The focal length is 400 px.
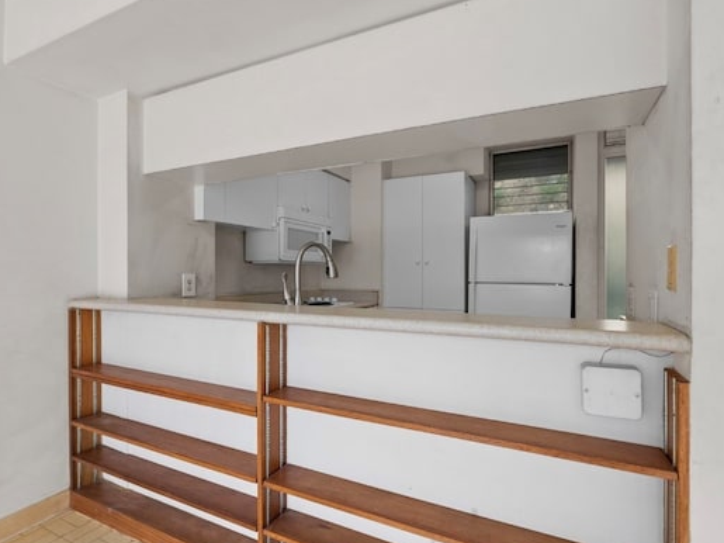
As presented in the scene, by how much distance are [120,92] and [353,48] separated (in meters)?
1.26

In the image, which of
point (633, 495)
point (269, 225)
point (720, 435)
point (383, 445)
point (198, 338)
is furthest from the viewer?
point (269, 225)

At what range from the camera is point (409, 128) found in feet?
4.68

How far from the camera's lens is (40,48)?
5.13ft

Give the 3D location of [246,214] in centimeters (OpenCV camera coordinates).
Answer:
(-78, -38, 270)

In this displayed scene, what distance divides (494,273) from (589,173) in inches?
45.9

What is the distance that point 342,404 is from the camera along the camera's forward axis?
1.29 meters

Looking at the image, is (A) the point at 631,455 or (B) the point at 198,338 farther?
(B) the point at 198,338

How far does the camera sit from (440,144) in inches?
64.6

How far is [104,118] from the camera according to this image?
79.9 inches

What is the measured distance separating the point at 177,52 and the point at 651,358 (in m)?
1.96

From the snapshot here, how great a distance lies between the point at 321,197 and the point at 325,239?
391 millimetres

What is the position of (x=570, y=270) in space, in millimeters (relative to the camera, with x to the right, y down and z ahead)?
(1561, -1, 3109)

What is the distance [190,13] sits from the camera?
1.38m

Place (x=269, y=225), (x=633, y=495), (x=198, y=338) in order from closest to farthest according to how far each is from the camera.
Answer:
(x=633, y=495) → (x=198, y=338) → (x=269, y=225)

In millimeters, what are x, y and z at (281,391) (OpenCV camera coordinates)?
(-292, 436, 1432)

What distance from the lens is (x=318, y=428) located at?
4.83ft

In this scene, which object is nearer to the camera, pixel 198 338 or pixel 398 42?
pixel 398 42

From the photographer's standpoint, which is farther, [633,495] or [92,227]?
[92,227]

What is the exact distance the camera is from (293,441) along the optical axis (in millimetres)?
1506

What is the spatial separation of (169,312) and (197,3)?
43.2 inches

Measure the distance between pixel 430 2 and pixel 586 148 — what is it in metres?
2.64

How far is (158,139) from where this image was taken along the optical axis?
6.53 feet
